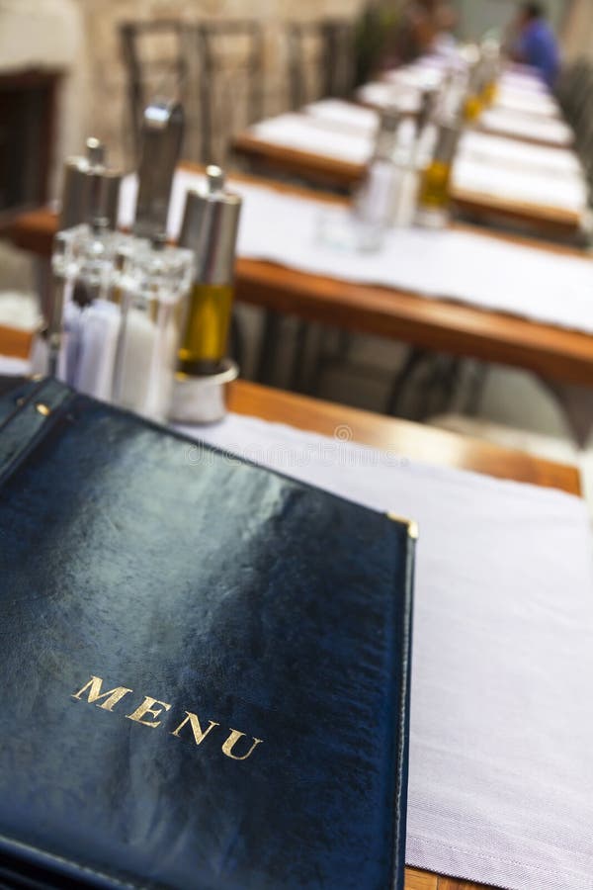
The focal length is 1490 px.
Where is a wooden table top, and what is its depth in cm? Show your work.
Position in the image: (355, 173)
Opposite edges: (233, 146), (580, 226)
Size in the image = sqrt((580 - 233)^2 + (226 - 146)^2) = 356 px
Physical size: about 62.1 cm
Depth = focal length * physical size / size in the image = 1490 * 62.1 / 356 = 259.9 cm
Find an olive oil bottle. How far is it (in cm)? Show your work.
Position in the image: (210, 274)
Opposite edges: (200, 375), (215, 167)
Size in the image = sqrt((215 - 200)^2 + (375 - 167)^2) = 209 px
Physical size: about 19.9 cm
Depth = focal length * physical size / size in the image = 1490 * 19.9 / 209 = 141.9 cm
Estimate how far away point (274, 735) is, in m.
1.107
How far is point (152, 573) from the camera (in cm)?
117.6
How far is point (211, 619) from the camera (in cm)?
116.0
